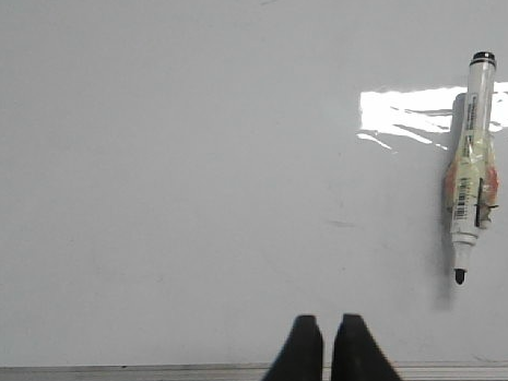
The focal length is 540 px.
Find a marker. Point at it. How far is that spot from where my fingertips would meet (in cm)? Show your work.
Where the fingertips would meet: pixel (327, 353), depth ~ 11.6 cm
Marker: pixel (471, 169), depth ~ 29.4 cm
Ahead = object depth - fingertip depth = 29.4 - 11.6 = 17.8 cm
Right of the fingertips ~ 7.8 cm
Down from the fingertips ~ -5.0 cm
Total distance = sqrt(ahead**2 + right**2 + down**2) = sqrt(17.8**2 + 7.8**2 + (-5.0)**2) = 20.1 cm
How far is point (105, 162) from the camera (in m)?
0.323
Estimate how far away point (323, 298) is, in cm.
29.6
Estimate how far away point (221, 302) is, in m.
0.295
